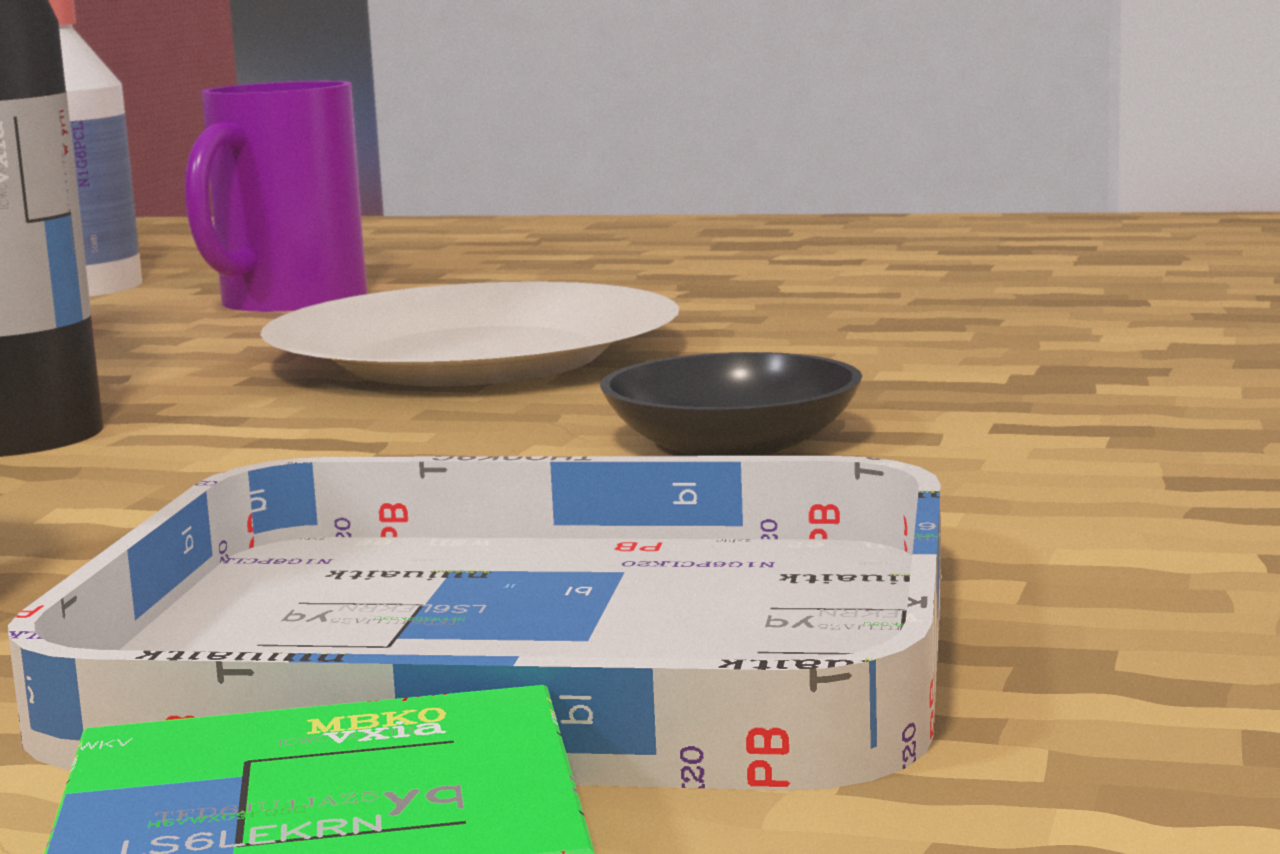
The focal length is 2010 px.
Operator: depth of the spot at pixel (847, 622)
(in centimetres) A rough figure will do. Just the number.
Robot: 46
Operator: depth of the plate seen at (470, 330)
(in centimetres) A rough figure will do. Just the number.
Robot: 82
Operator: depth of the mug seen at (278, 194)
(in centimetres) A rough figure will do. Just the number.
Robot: 89
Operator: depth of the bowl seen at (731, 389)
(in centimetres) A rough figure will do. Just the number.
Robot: 66
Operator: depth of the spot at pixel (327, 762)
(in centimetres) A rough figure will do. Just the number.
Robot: 35
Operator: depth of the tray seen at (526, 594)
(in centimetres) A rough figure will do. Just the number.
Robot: 49
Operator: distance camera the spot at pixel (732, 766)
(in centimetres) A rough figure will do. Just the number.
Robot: 38
